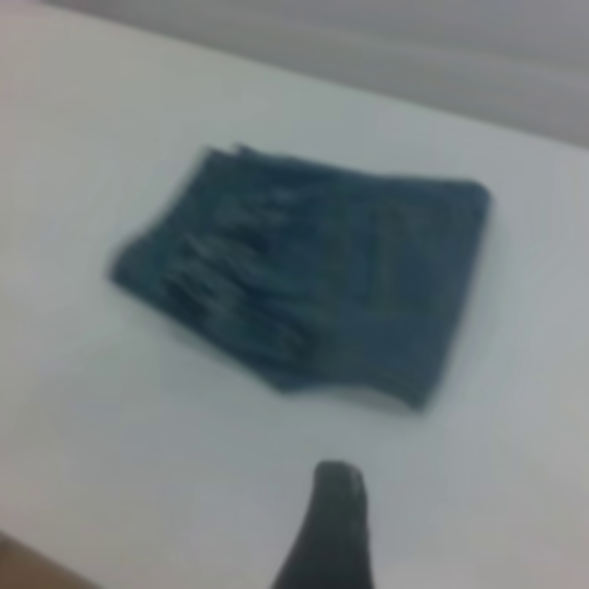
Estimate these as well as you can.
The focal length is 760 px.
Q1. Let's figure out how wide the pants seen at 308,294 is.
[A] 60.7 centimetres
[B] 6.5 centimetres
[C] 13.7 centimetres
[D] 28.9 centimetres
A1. D

